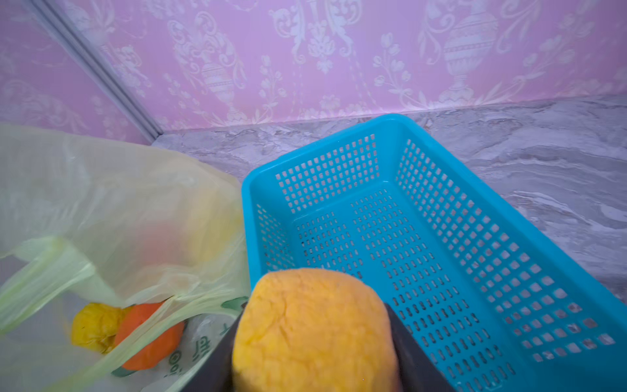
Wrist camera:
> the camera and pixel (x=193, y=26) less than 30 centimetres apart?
no
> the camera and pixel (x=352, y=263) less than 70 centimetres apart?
yes
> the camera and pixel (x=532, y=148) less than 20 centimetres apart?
no
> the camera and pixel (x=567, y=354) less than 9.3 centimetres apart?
no
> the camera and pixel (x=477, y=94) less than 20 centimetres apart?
no
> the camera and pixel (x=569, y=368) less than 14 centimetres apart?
no
